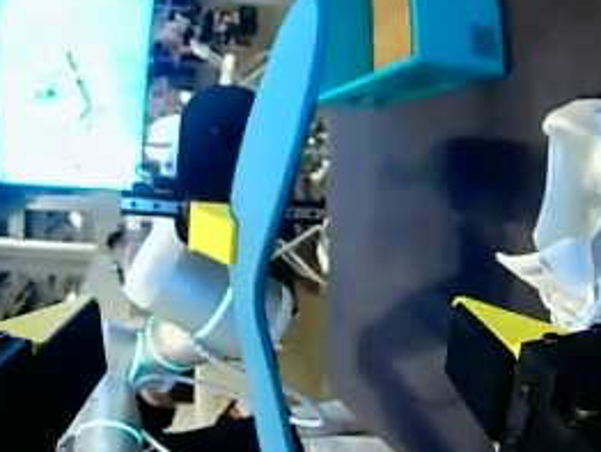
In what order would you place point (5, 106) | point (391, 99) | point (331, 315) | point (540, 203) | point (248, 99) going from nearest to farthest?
point (248, 99), point (540, 203), point (391, 99), point (331, 315), point (5, 106)

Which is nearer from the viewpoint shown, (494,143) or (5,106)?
(494,143)

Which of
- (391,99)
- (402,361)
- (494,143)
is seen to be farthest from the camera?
(402,361)

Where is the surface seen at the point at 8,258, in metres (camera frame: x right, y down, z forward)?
(-4.078, 0.627, 5.946)

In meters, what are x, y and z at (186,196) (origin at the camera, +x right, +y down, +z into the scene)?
(-0.075, -0.019, 0.316)

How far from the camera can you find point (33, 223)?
6226 millimetres

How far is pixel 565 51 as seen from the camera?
1.503 feet

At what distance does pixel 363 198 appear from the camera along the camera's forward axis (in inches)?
38.10

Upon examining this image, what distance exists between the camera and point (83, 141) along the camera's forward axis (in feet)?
5.906

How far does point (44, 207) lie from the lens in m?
6.120

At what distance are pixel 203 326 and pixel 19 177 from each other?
5.561 ft

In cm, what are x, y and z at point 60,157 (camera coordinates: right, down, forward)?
(-98.3, -25.1, 179.9)

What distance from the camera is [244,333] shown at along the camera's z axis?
0.757 ft

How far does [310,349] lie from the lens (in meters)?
3.559

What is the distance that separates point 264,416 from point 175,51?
538.1cm

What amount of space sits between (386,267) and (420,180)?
193mm

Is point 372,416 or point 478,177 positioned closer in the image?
point 478,177

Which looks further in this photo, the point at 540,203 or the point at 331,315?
the point at 331,315

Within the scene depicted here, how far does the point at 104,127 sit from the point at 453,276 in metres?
1.567

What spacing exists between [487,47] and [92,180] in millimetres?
1749

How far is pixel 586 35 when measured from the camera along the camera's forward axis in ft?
1.399

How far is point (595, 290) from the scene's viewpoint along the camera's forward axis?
34.1cm

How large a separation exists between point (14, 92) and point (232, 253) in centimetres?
182.0
